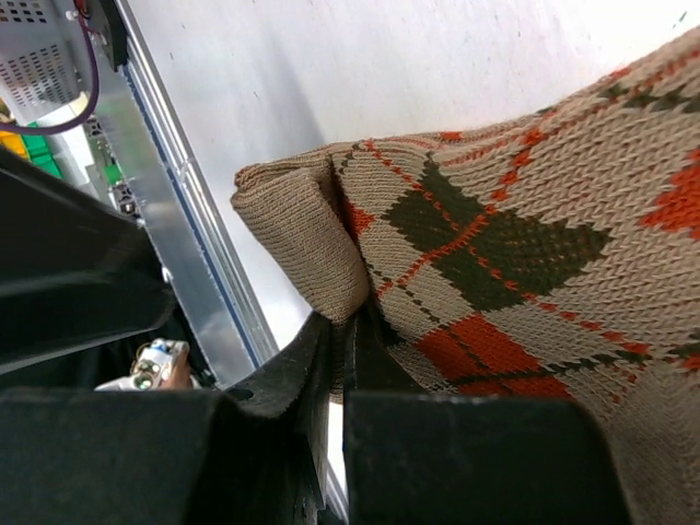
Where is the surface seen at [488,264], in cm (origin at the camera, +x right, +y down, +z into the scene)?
(2.6, 0.1, 8.7)

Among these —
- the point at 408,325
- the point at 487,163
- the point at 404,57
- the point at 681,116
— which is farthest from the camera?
the point at 408,325

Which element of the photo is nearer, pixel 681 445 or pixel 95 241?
pixel 681 445

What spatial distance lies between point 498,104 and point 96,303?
0.352 feet

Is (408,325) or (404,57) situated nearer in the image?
(404,57)

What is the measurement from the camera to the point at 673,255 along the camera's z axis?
0.195 feet

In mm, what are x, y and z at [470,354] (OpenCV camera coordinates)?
(28, 23, 106)

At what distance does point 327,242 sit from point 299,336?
0.028 meters

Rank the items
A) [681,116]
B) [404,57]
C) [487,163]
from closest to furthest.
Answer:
[681,116]
[487,163]
[404,57]

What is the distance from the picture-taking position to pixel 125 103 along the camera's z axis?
0.418m

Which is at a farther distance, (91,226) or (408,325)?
(408,325)

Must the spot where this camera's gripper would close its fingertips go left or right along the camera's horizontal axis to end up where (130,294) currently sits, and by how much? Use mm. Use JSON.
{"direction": "left", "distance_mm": 55}

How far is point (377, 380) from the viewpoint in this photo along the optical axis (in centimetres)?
8.2

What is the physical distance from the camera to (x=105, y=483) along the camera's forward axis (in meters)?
0.030

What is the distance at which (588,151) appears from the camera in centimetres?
6.2

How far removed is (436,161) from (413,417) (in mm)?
64

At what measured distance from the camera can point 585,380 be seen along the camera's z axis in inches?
3.22

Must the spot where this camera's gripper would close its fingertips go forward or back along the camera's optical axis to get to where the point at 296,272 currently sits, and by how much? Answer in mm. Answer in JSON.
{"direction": "back", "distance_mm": 23}

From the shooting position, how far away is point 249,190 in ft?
0.395

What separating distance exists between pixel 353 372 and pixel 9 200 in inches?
3.25

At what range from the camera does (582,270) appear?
71 mm

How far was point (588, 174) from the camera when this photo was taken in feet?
0.208

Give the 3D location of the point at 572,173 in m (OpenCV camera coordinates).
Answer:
(0.033, -0.013, 0.065)

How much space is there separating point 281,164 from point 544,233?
78 mm

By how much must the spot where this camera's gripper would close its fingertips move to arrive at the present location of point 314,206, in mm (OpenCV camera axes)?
(-7, -33, -31)

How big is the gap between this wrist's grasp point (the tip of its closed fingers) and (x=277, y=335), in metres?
0.157

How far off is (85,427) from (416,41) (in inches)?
3.55
